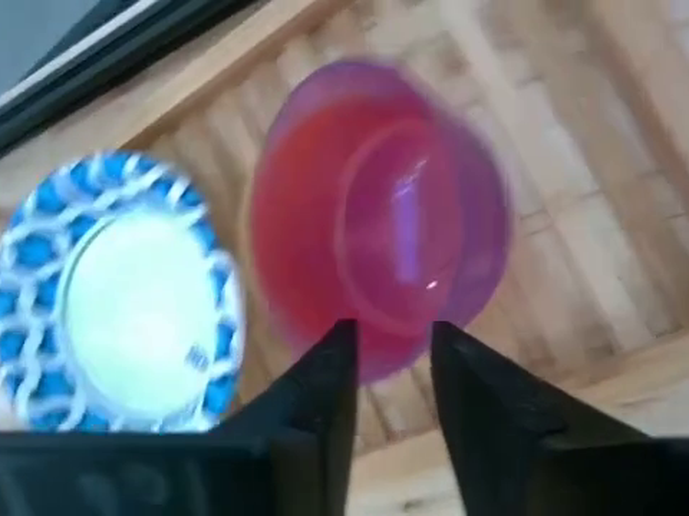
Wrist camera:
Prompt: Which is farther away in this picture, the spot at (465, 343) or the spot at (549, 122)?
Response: spot at (549, 122)

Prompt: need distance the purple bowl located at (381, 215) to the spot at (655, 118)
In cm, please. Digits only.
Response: 13

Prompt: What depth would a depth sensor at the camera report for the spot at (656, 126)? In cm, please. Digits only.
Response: 20

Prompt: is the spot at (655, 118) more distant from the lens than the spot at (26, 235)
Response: no

